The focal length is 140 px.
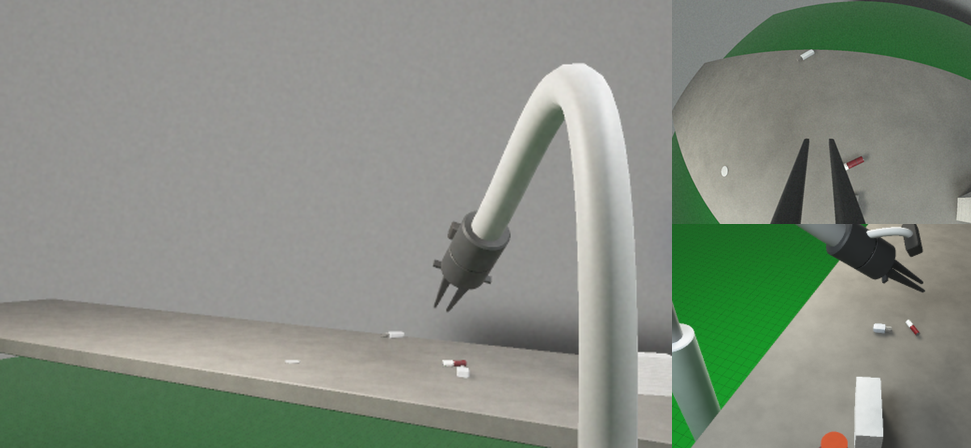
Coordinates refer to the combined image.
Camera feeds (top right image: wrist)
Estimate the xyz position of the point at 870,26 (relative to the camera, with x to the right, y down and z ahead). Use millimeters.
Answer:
(900, -1550, 2002)

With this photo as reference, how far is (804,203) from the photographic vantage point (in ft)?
0.576

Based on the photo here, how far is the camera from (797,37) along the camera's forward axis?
2.325 metres

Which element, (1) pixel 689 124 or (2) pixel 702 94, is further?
(2) pixel 702 94

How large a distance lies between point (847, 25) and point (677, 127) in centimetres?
277.7

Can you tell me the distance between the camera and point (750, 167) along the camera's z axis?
228mm

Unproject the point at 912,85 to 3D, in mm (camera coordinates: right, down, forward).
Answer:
(191, -55, 233)

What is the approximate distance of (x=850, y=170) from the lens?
0.189 metres

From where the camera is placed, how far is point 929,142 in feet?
0.563

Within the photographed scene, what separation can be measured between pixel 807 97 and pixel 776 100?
0.250 ft

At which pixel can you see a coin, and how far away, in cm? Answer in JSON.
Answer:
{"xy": [725, 171], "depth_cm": 23.2}

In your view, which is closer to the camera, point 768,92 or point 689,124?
point 768,92

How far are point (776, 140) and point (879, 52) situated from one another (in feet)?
5.900

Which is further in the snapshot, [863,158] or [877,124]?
[877,124]

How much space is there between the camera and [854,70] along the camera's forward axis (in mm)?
291

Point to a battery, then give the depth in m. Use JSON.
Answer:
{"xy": [854, 163], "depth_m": 0.183}

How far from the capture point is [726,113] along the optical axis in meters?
0.336

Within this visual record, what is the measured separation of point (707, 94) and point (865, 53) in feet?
2.122

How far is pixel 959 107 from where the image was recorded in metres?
0.177

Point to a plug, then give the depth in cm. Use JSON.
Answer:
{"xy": [805, 55], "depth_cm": 35.1}
